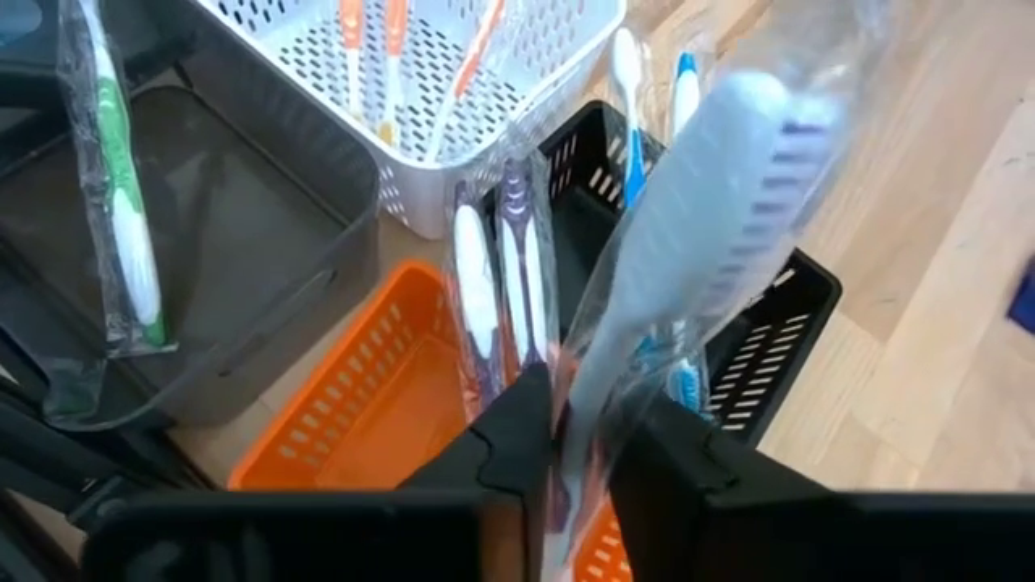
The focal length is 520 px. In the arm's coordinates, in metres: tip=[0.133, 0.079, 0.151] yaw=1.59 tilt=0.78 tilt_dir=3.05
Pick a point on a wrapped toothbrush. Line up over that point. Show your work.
Wrapped toothbrush: at (712, 212)
Spot straight below the gripper: (570, 381)
Error right in the picture ≈ 0.005 m
Error up in the picture ≈ 0.006 m
Picture right, in the arm's axes = (cos(yaw), sin(yaw)) = (cos(1.59), sin(1.59)) = (-0.019, 1.000)
Picture up, in the arm's axes = (-sin(yaw), cos(yaw)) = (-1.000, -0.019)
Move = error right × picture right + error up × picture up = 0.005 × (-0.019, 1.000) + 0.006 × (-1.000, -0.019) = (-0.006, 0.005) m
New position = tip + move = (0.133, 0.079) + (-0.006, 0.005) = (0.127, 0.084) m
Distance to move = √((-0.006)² + 0.005²) = 0.008 m
Already lined up (within 0.02 m)? 0.008 < 0.02, so yes
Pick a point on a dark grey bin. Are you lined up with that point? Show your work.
Dark grey bin: at (245, 243)
Spot straight below the gripper: (570, 381)
Error right in the picture ≈ -0.140 m
Error up in the picture ≈ 0.107 m
Picture right, in the arm's axes = (cos(yaw), sin(yaw)) = (cos(1.59), sin(1.59)) = (-0.019, 1.000)
Picture up, in the arm's axes = (-sin(yaw), cos(yaw)) = (-1.000, -0.019)
Move = error right × picture right + error up × picture up = -0.140 × (-0.019, 1.000) + 0.107 × (-1.000, -0.019) = (-0.104, -0.142) m
New position = tip + move = (0.133, 0.079) + (-0.104, -0.142) = (0.029, -0.063) m
Distance to move = √((-0.104)² + (-0.142)²) = 0.176 m
Lined up (within 0.02 m)? 0.176 ≥ 0.02, so no
